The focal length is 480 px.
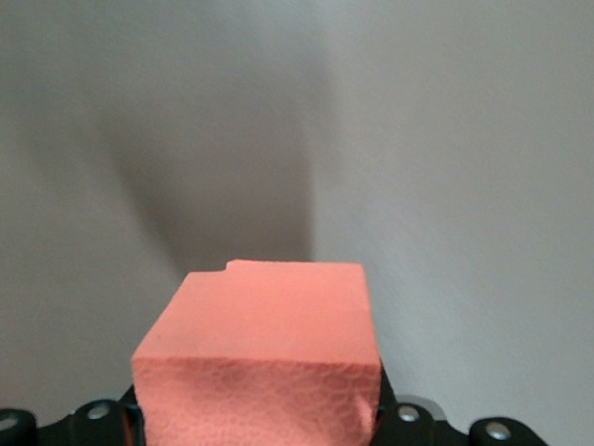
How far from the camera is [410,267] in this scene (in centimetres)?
23.0

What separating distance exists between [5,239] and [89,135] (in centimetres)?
6.4

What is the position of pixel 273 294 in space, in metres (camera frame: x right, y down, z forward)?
(-0.007, 0.022, 0.147)

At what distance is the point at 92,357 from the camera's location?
238 millimetres

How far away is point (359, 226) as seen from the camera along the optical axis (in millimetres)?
224

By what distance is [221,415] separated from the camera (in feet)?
0.390

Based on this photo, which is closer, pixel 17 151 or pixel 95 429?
pixel 95 429

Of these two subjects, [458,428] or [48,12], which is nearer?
[48,12]

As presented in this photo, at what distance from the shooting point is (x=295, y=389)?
0.115 meters

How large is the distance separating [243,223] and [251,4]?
0.310ft

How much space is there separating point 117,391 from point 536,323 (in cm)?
21.4

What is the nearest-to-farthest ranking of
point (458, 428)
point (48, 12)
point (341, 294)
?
1. point (341, 294)
2. point (48, 12)
3. point (458, 428)

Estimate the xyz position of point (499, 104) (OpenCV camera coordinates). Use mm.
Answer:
(90, -53, 210)

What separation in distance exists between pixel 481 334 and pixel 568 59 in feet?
0.445

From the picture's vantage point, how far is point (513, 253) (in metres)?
0.231

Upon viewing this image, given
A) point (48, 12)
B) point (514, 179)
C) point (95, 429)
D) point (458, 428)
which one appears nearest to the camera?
point (95, 429)

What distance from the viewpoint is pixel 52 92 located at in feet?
0.660

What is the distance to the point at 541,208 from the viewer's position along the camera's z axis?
224 millimetres

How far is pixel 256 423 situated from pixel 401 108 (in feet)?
0.477

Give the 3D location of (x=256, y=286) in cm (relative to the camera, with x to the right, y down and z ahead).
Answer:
(-1.3, 2.0, 15.3)

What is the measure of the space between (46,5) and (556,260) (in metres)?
0.256

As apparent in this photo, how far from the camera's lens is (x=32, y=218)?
21.6 cm
